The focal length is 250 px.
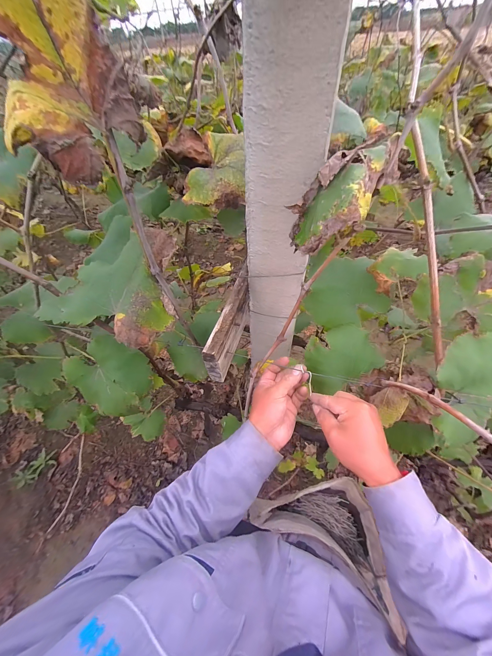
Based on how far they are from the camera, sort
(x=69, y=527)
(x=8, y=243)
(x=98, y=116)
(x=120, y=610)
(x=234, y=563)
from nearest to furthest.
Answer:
(x=120, y=610) → (x=98, y=116) → (x=234, y=563) → (x=8, y=243) → (x=69, y=527)

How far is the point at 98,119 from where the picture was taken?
0.24 meters

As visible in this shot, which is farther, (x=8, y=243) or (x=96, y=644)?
(x=8, y=243)

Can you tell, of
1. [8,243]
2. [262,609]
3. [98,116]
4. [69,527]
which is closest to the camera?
[262,609]

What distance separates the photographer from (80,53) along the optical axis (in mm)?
223

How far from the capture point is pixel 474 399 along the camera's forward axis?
0.37 metres

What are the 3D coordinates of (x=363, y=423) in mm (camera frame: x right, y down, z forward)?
(158, 129, 332)

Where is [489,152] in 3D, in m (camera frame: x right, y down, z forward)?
(0.472, -0.341, 0.481)

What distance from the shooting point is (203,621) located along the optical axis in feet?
0.70

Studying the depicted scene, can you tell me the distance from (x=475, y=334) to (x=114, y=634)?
1.697 feet

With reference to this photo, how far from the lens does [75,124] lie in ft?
0.73

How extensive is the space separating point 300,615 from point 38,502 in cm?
152.9

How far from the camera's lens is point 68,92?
225 millimetres

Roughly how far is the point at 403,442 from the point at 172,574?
41.3 centimetres

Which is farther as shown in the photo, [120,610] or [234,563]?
[234,563]

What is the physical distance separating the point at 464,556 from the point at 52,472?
5.638ft

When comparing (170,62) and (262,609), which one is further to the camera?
(170,62)

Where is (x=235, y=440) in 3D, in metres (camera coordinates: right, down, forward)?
(-0.015, 0.171, 0.377)

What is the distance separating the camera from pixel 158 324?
1.272ft

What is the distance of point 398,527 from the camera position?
28.5 centimetres

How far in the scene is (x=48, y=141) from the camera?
0.21 m

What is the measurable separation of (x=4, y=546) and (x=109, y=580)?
1408 mm

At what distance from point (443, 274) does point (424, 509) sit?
333mm
